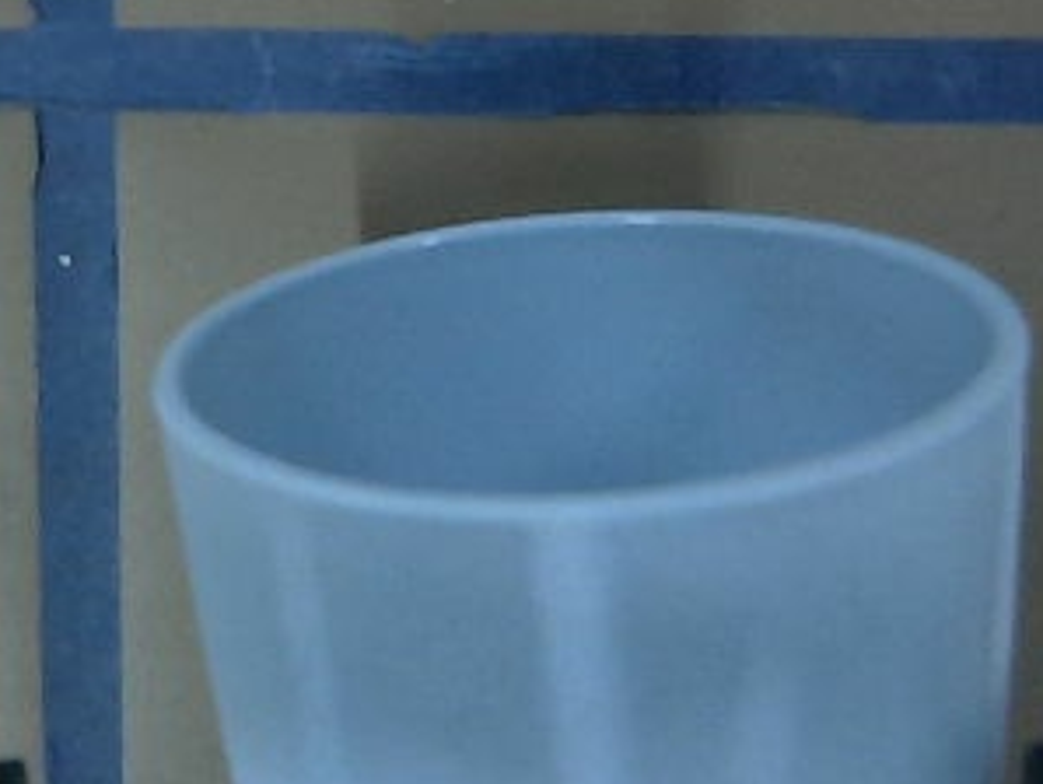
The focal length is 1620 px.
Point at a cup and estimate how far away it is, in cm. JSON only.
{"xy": [603, 523], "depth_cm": 12.5}
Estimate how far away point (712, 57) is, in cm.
18.7
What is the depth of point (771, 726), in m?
0.129
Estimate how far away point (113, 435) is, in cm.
19.7
